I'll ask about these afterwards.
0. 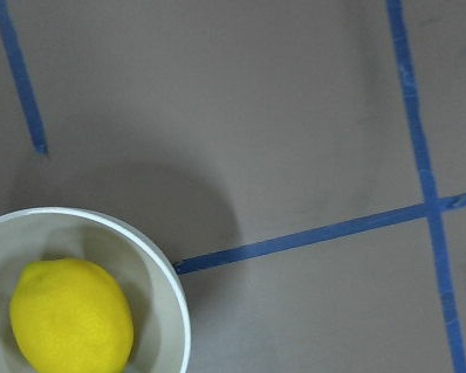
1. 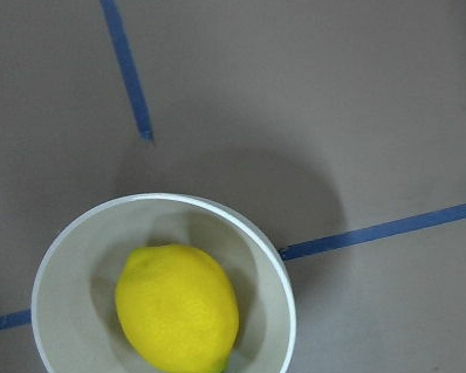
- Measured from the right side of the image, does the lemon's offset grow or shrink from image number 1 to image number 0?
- Grow.
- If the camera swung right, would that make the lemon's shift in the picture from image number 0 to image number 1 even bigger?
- No.
